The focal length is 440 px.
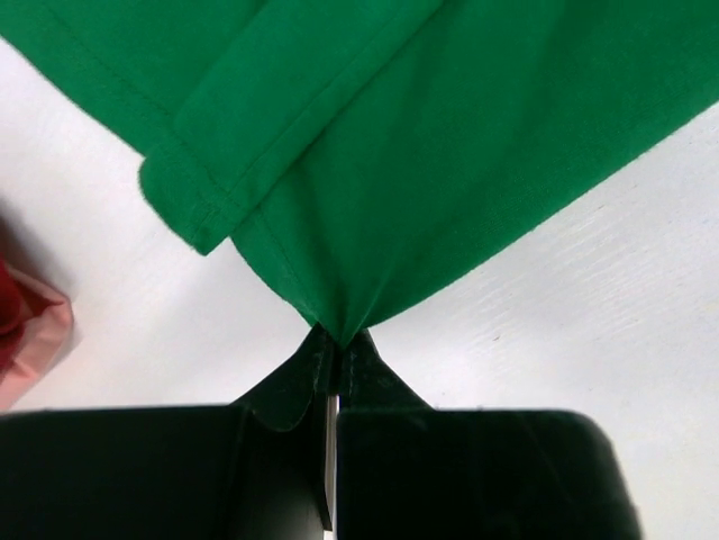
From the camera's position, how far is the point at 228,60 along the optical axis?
12.9 cm

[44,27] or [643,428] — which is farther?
[643,428]

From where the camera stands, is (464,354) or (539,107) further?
(464,354)

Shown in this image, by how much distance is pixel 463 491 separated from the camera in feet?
0.097

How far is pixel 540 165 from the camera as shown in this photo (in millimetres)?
125

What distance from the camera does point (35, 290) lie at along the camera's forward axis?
7.81 inches

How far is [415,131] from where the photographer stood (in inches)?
5.02

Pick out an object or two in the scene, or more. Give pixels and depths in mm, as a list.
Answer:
- cloth (449, 145): 127 mm

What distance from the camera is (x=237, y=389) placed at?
0.718ft

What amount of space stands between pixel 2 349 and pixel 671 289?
9.98 inches

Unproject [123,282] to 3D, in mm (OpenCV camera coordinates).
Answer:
(-107, 3, 194)

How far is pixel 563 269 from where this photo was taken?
0.151 meters

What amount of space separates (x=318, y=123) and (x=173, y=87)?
4.8 cm

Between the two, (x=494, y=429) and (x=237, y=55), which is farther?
(x=237, y=55)

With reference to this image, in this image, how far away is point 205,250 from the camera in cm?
15.3

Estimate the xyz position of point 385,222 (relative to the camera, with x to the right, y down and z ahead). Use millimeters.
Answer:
(7, -17, 139)

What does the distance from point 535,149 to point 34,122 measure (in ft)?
0.568

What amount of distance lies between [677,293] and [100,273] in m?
0.228
